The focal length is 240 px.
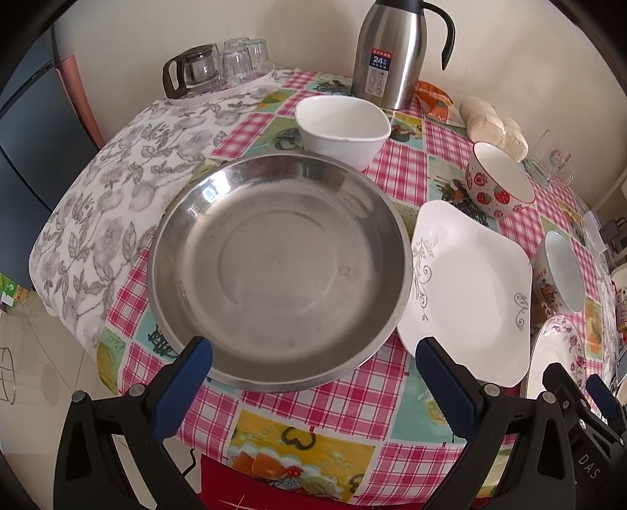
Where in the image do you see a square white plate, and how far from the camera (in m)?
(470,290), 0.210 m

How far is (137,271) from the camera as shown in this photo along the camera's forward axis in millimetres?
211

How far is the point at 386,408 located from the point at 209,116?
49.0 cm

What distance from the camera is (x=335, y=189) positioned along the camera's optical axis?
24.8 cm

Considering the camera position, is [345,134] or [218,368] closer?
[218,368]

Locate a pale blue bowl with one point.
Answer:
(559, 271)

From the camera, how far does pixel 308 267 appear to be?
22.1 centimetres

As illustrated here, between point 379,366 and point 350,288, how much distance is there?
73mm

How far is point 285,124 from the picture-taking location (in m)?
0.320

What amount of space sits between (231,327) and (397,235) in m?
0.166

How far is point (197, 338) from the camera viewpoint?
0.318 feet

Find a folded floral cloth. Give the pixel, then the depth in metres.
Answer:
[114,188], 0.266 metres

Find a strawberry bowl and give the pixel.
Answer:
[500,181]

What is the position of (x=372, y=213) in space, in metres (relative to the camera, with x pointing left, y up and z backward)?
(-0.059, 0.056, -0.228)

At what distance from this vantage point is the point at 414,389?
175mm

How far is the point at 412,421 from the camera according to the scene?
0.162 meters

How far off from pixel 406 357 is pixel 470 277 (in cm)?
11.4

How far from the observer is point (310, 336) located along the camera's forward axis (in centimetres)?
19.3

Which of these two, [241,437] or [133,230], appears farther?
[133,230]

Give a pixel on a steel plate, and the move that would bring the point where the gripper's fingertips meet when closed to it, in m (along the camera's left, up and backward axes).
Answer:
(280, 271), offset (0.029, 0.034, -0.088)

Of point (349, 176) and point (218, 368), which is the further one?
point (349, 176)

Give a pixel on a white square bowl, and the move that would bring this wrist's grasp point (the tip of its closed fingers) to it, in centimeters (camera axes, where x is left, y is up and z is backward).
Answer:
[343,128], offset (-4.3, 23.4, -16.4)

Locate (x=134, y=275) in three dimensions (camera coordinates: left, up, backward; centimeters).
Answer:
(19.3, -0.6, -20.9)
